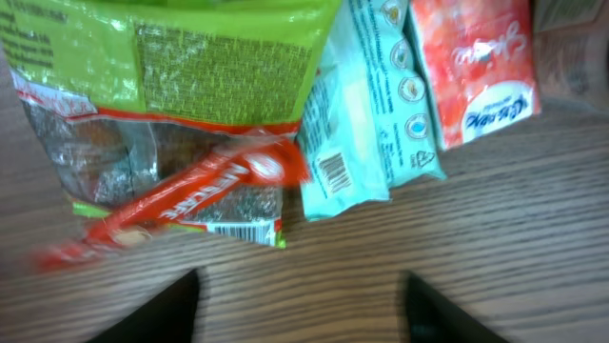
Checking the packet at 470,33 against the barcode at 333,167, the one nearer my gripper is the barcode.
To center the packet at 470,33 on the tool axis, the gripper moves 7.2 cm right and 7.0 cm up.
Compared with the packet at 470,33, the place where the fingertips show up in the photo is lower.
